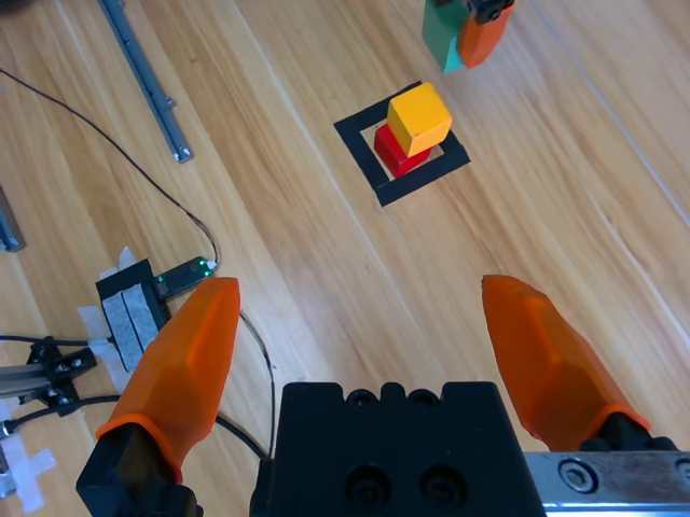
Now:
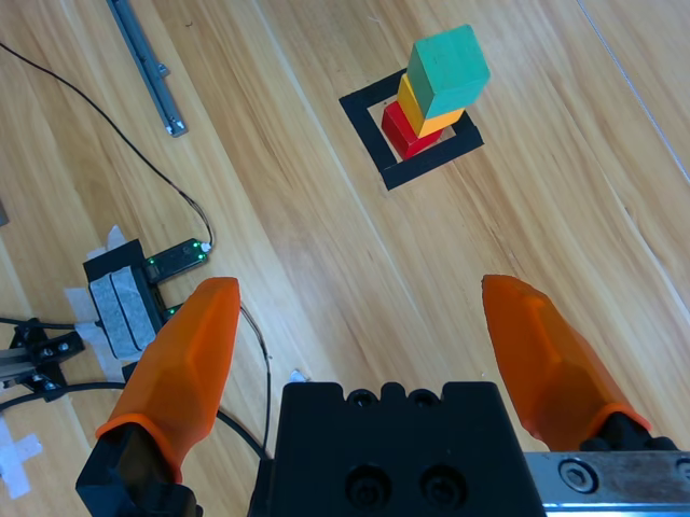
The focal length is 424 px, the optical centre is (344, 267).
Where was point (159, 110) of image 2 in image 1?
[166, 138]
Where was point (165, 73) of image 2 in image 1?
[172, 105]
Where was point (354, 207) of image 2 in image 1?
[350, 223]
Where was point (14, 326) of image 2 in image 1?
[30, 344]
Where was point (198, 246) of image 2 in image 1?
[205, 263]
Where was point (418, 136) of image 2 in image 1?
[408, 155]
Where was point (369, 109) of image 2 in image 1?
[362, 132]
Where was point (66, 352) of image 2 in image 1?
[79, 368]
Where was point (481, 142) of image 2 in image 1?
[468, 160]
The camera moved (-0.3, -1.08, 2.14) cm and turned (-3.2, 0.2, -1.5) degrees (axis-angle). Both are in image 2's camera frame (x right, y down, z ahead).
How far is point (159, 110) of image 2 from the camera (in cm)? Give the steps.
In image 1: (166, 138)
Lens distortion: small
Corrected for the turn = (166, 138) rotated by (3.2, -0.2, 1.5) degrees = (165, 107)
Disparity in x = 165 - 159 = 6 px, too small to triangulate
Depth by eye ≈ 39.0 cm
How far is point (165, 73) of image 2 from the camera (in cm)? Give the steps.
In image 1: (172, 105)
Lens distortion: small
Corrected for the turn = (172, 105) rotated by (3.2, -0.2, 1.5) degrees = (171, 72)
Disparity in x = 171 - 165 = 6 px, too small to triangulate
Depth by eye ≈ 40.4 cm
